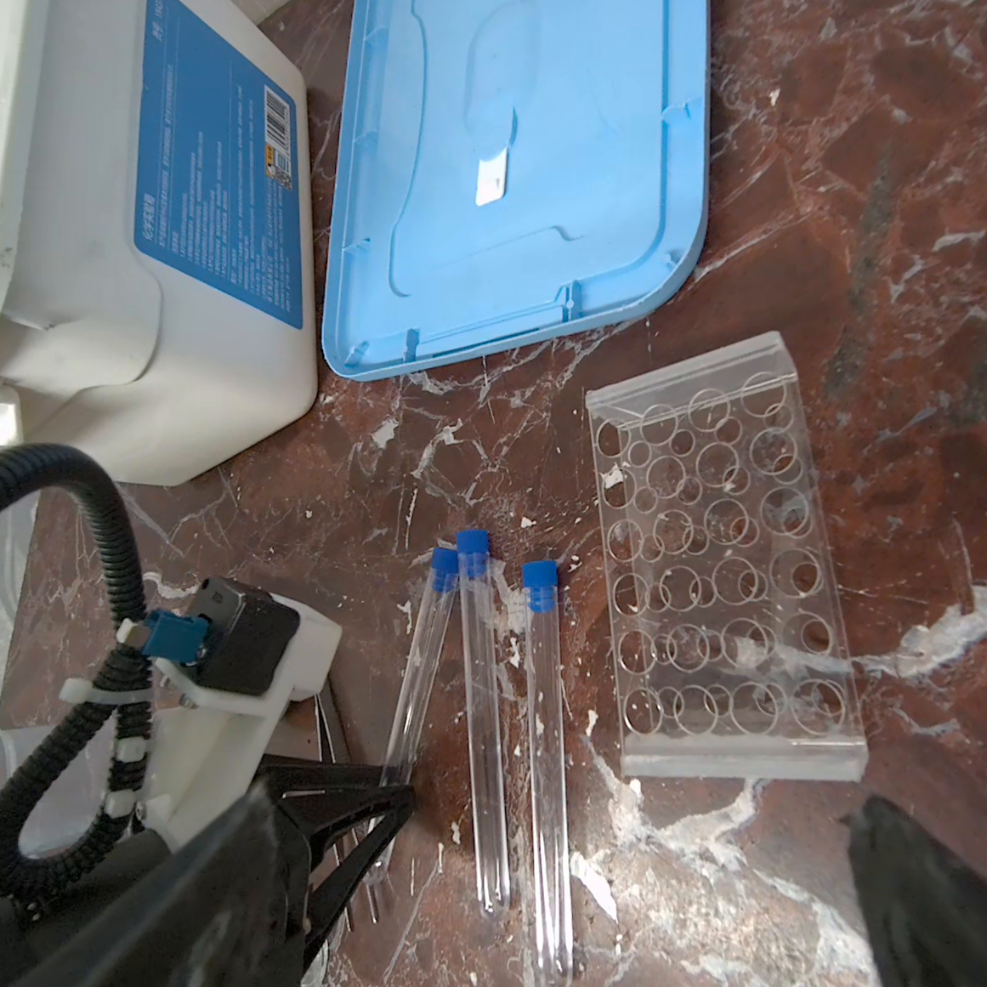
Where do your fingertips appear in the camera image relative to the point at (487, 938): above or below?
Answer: above
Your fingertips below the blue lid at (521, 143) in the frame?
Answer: yes
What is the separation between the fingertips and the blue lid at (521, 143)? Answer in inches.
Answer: 12.4 in
